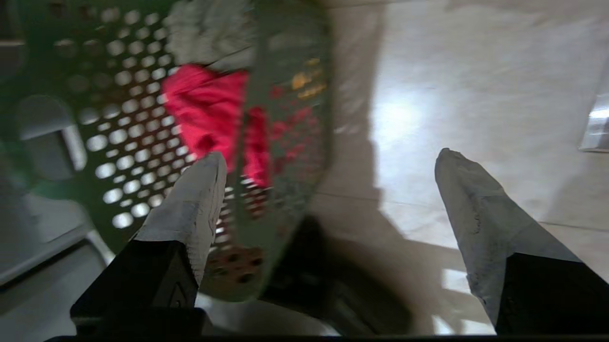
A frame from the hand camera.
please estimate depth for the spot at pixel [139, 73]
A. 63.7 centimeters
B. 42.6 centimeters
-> B. 42.6 centimeters
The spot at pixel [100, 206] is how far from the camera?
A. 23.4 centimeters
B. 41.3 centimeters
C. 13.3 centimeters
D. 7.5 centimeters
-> B. 41.3 centimeters
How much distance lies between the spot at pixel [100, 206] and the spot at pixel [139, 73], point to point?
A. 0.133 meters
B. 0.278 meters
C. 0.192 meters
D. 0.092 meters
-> C. 0.192 meters
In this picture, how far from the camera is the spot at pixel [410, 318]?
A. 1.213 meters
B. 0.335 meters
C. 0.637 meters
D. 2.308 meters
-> C. 0.637 meters
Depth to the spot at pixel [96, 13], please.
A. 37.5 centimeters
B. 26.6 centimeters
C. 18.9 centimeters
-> A. 37.5 centimeters
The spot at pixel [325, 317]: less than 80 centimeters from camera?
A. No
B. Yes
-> B. Yes
